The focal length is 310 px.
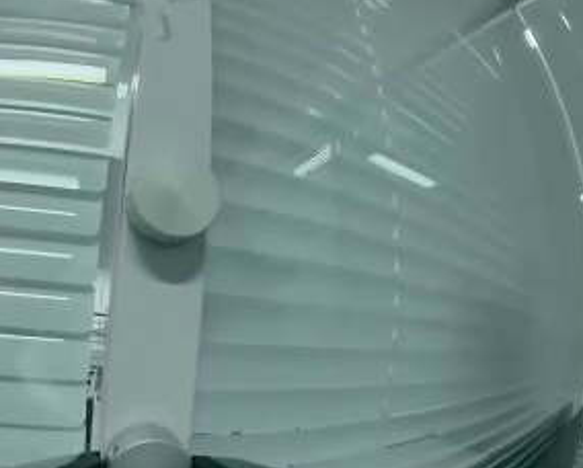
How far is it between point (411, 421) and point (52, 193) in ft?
0.883

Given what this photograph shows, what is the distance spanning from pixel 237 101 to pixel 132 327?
0.435ft

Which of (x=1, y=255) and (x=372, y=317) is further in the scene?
(x=372, y=317)

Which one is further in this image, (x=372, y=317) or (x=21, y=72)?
(x=372, y=317)

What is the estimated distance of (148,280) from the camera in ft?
0.329

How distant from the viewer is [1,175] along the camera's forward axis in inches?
3.82

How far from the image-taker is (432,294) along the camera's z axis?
246 millimetres

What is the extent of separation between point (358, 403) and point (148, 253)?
0.157 m

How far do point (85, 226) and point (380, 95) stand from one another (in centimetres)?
23.3

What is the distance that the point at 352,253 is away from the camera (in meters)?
0.199

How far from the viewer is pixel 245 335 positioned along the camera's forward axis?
0.478ft

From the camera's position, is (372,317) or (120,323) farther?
(372,317)

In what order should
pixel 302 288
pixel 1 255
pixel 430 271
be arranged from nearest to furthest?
pixel 1 255 < pixel 302 288 < pixel 430 271

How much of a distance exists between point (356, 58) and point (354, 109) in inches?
2.16

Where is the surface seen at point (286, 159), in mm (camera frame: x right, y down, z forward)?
(-2, -41, 181)

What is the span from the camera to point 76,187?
0.118 metres

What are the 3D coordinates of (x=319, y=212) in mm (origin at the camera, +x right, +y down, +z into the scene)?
(15, -12, 188)

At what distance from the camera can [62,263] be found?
107mm

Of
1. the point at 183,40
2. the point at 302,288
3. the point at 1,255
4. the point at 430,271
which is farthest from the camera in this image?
the point at 430,271

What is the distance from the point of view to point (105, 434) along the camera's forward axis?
0.078 meters

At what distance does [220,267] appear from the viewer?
0.477 ft

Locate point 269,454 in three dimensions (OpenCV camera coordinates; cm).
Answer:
(-0.2, 11.2, 14.1)

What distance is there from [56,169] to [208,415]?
0.449 feet
